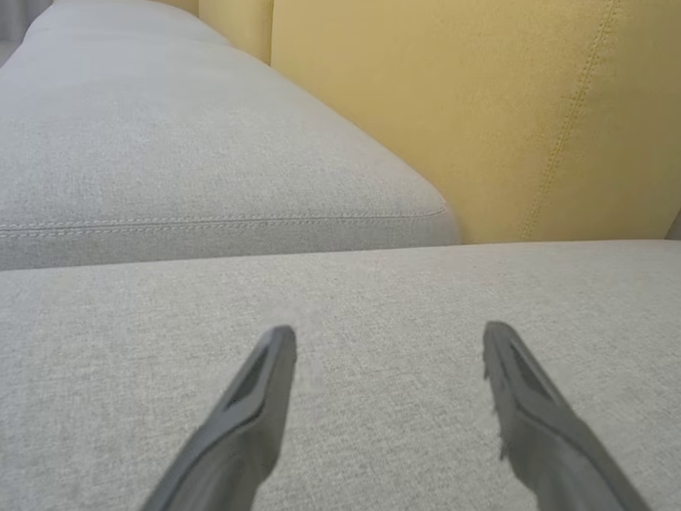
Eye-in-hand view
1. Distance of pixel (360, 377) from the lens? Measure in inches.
Roughly 8.1 inches.
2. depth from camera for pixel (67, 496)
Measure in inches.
Around 5.7 inches.
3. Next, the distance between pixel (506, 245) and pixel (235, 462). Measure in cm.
~37.5 centimetres
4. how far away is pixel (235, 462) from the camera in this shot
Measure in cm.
The depth is 7.3 centimetres.
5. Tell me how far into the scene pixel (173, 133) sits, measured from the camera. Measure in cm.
54.2 centimetres from the camera.
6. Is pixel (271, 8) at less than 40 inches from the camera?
no
